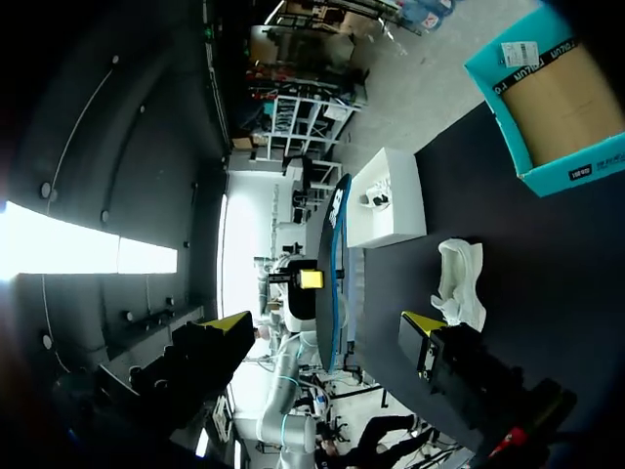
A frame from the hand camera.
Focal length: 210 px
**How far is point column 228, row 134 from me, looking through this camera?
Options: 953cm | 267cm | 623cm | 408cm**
408cm

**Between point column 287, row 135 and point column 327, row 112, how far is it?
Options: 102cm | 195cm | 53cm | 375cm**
102cm

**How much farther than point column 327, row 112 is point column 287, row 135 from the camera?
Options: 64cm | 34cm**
64cm

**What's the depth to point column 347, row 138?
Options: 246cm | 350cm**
350cm

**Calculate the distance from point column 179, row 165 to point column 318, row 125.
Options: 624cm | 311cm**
311cm

